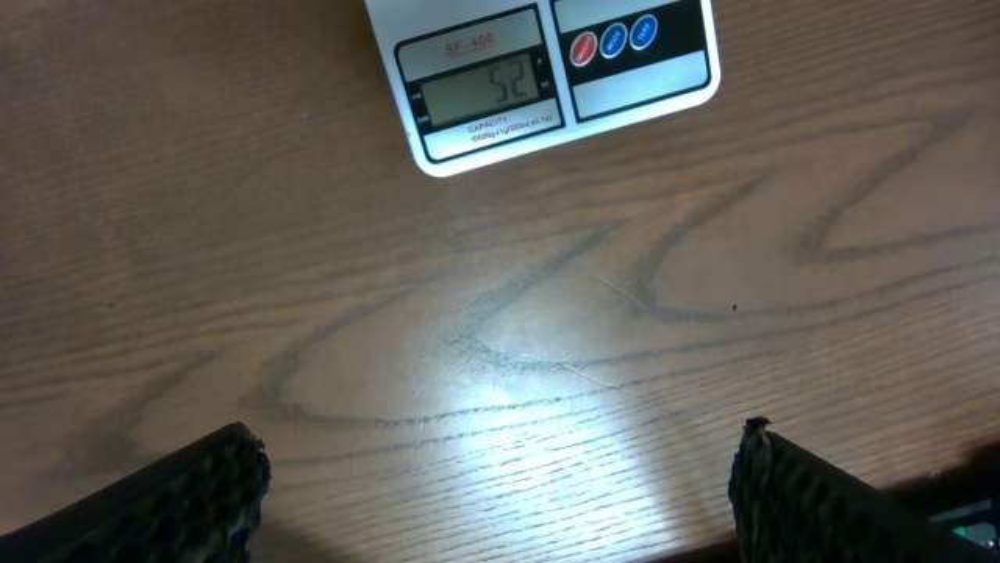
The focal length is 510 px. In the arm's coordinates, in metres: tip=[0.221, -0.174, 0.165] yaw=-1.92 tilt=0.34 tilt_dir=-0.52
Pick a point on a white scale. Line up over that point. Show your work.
White scale: pixel (522, 77)
Going straight down, the gripper lands at: (481, 304)
Gap right in the image: about 0.018 m
Gap up in the image: about 0.110 m
Image right, in the arm's axes = (cos(yaw), sin(yaw)) = (cos(-1.92), sin(-1.92)) = (-0.342, -0.940)
Image up, in the arm's axes = (-sin(yaw), cos(yaw)) = (0.940, -0.342)
Move = gap right * image right + gap up * image up = 0.018 * (-0.342, -0.940) + 0.110 * (0.940, -0.342) = (0.097, -0.055) m
Goal = tip + move = (0.221, -0.174) + (0.097, -0.055) = (0.318, -0.229) m
Length of the move = sqrt(0.097^2 + (-0.055)^2) = 0.112 m
Already lined up (within 0.02 m)? 0.112 >= 0.02, so no
